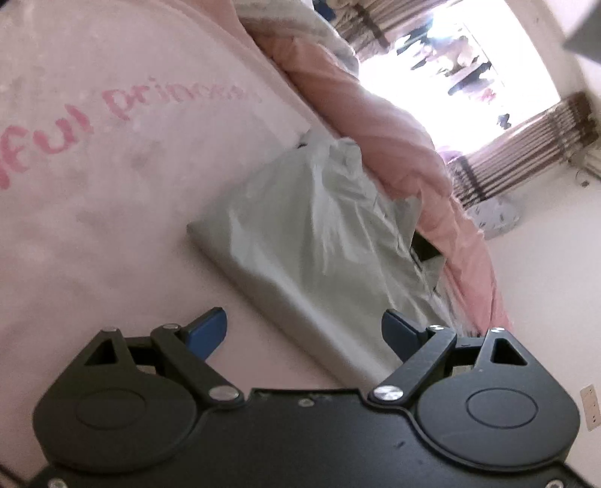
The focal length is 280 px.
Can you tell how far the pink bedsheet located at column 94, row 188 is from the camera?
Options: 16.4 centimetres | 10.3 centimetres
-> 10.3 centimetres
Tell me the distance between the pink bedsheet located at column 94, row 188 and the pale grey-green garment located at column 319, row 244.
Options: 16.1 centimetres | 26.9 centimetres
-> 16.1 centimetres
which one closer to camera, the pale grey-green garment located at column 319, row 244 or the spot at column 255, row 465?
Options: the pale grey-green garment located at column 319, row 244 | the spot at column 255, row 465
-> the spot at column 255, row 465
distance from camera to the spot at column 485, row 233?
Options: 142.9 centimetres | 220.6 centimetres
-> 220.6 centimetres
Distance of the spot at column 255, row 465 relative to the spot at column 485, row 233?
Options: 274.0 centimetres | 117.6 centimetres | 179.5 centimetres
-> 274.0 centimetres
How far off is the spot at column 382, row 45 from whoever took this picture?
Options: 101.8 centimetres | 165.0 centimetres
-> 165.0 centimetres
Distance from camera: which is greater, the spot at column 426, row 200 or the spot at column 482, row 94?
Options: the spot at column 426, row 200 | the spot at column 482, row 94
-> the spot at column 482, row 94
